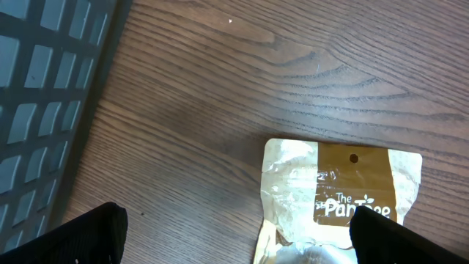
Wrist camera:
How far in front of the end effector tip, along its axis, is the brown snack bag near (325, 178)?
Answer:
Approx. 8.3 centimetres.
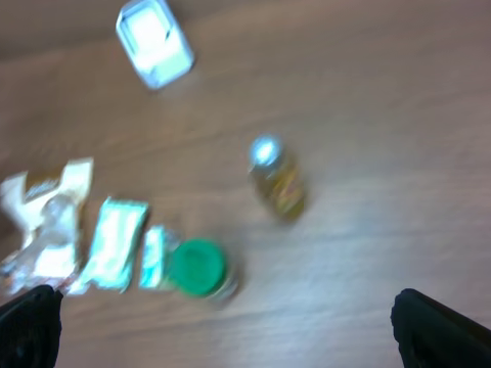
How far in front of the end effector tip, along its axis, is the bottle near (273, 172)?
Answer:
Approx. 24.4 centimetres.
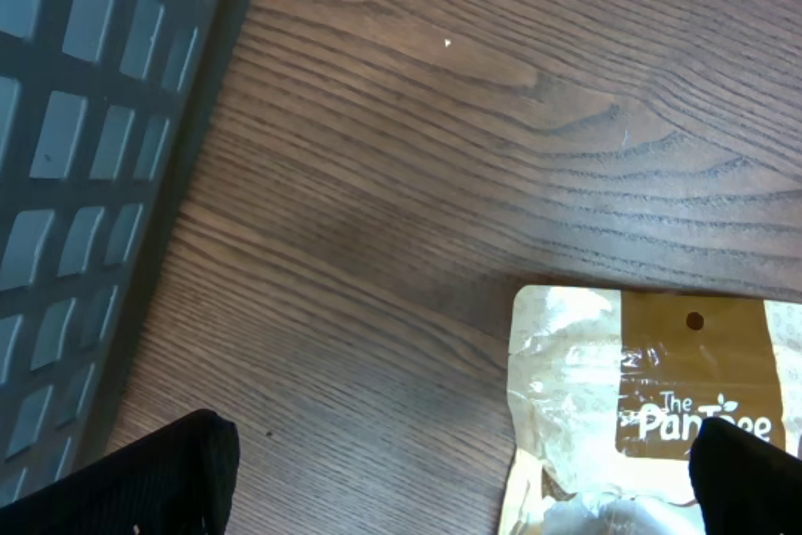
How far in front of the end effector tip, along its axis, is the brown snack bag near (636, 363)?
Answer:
Approx. 8.2 centimetres.
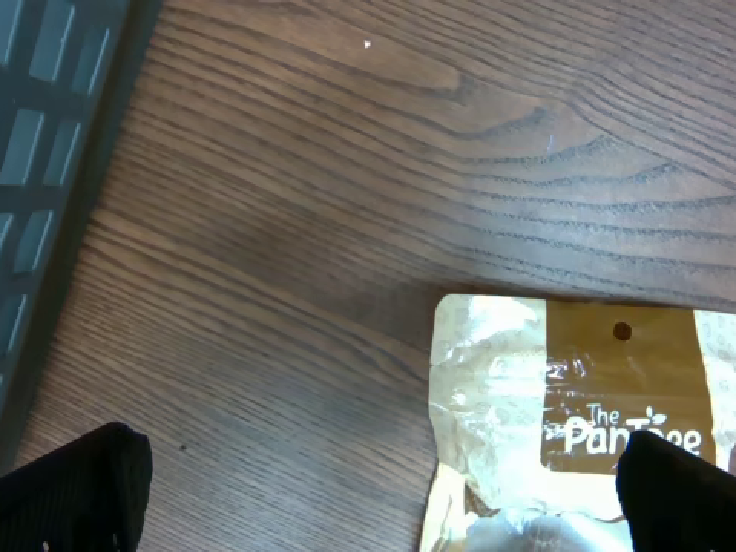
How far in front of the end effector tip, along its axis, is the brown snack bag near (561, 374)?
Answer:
Approx. 8.2 centimetres.
